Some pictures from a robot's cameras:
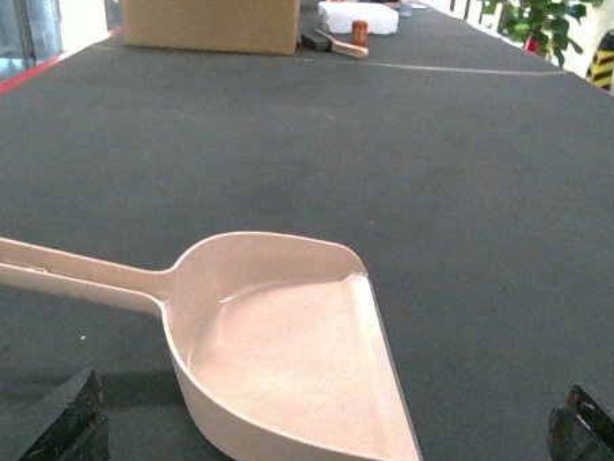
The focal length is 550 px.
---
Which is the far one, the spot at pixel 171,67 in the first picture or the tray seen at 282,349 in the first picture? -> the spot at pixel 171,67 in the first picture
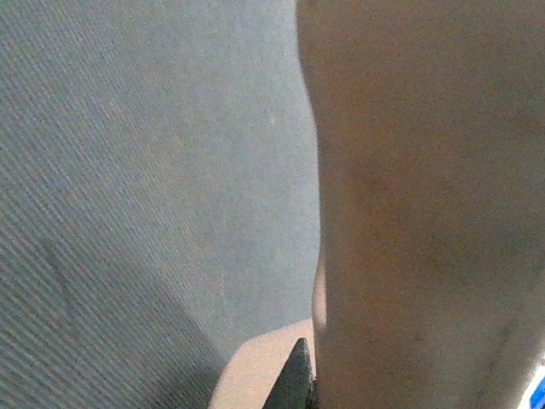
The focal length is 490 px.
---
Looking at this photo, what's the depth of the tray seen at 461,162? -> 4.4 centimetres
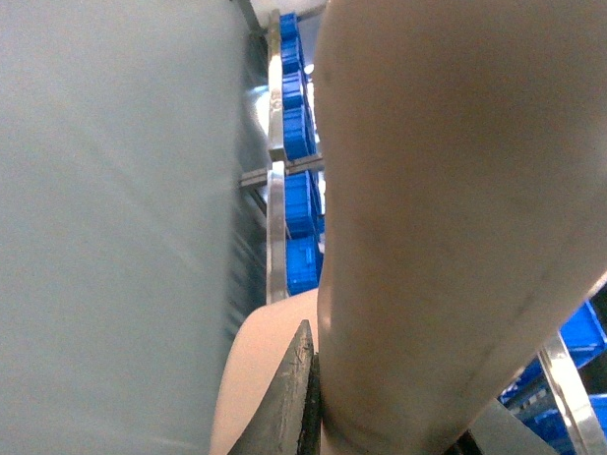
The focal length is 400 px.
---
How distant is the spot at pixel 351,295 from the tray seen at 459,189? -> 2.2 centimetres
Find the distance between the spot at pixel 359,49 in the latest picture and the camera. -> 4.9 centimetres
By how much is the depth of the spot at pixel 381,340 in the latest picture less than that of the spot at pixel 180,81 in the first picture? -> 119.3 centimetres
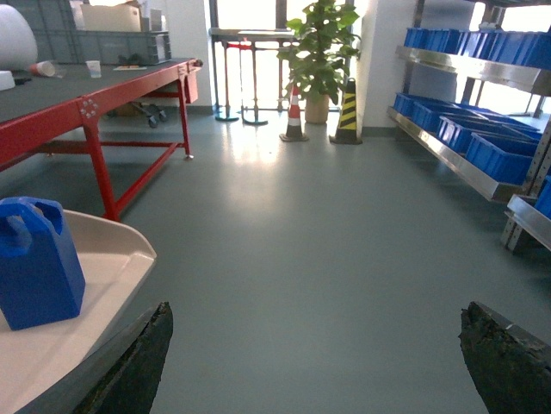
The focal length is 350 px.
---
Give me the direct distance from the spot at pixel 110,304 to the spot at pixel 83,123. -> 138.0 centimetres
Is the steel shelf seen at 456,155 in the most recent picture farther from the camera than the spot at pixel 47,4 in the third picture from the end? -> yes
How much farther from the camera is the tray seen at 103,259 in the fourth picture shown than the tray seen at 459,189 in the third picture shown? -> 29.1 centimetres
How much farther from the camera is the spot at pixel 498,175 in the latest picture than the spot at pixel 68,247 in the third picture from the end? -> 170.9 centimetres
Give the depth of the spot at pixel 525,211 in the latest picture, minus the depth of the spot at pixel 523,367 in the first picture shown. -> 120.6 centimetres
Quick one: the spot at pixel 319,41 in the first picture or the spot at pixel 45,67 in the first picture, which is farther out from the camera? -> the spot at pixel 319,41 in the first picture
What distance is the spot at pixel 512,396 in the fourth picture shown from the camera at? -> 7.7 centimetres
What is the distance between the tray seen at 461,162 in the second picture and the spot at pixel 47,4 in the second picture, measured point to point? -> 13.7 centimetres
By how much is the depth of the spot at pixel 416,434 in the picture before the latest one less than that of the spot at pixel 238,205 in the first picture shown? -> 56.3 centimetres
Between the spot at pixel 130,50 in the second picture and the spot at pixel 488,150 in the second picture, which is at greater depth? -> the spot at pixel 130,50 in the second picture
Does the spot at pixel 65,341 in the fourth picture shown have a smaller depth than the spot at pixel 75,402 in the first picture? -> no
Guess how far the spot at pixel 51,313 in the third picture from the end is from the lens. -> 12.5 centimetres
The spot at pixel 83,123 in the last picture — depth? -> 139.9 centimetres
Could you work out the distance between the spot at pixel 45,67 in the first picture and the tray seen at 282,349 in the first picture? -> 116.2 centimetres
